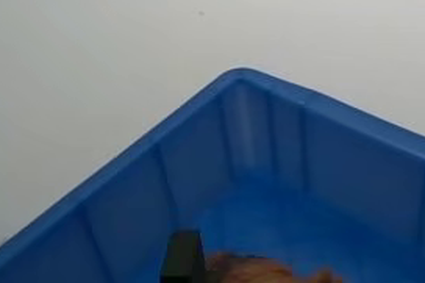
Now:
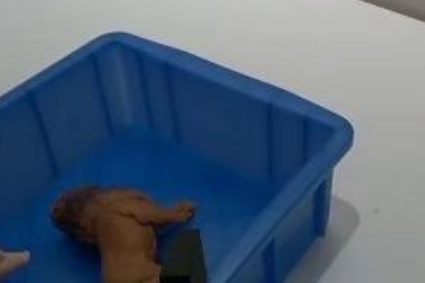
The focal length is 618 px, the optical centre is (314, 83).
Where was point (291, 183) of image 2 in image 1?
out of view
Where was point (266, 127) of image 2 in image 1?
[421, 187]
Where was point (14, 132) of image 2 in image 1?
[139, 189]
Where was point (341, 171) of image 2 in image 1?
out of view
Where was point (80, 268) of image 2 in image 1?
out of view
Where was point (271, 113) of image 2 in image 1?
out of view
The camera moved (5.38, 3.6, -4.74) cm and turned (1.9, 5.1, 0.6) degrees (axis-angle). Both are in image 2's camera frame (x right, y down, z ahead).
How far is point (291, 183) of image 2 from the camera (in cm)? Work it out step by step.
Match in image 1: out of view, so can't triangulate
Estimated depth ~ 29.0 cm
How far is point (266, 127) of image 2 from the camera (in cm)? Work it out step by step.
Match in image 1: (421, 187)
Lens distortion: small
With the camera's turn undone = (421, 187) rotated by (-1.9, -5.1, -0.6) degrees = (367, 206)
Shift in x = 367 - 266 = 101 px
Pixels from centre = 367 - 314 = 53 px
Depth = (focal length * move right - pixels from centre * move ahead) / shift = (618 * 5.38 - 53 * (-4.74)) / 101 = (3324.84 - (-251.22)) / 101 = 3576.06 / 101 = 35.4 cm
